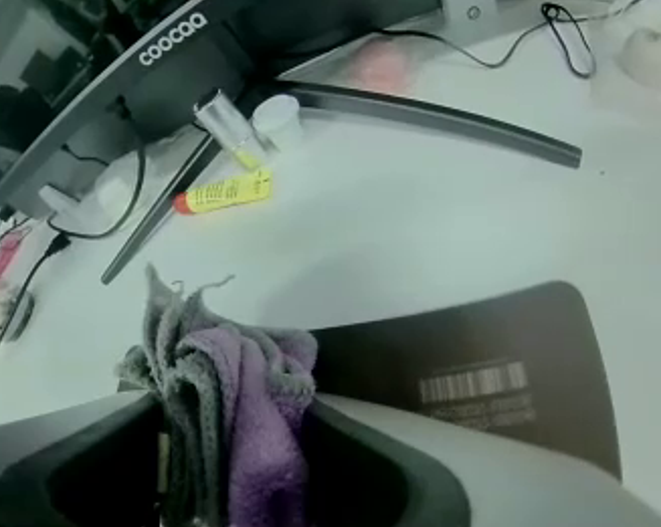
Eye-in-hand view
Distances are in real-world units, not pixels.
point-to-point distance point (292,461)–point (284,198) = 14.7 cm
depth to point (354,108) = 18.5 cm
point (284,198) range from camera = 19.0 cm
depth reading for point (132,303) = 19.4 cm
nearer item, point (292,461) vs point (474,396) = point (292,461)
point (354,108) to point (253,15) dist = 11.2 cm
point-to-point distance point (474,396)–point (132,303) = 21.5 cm
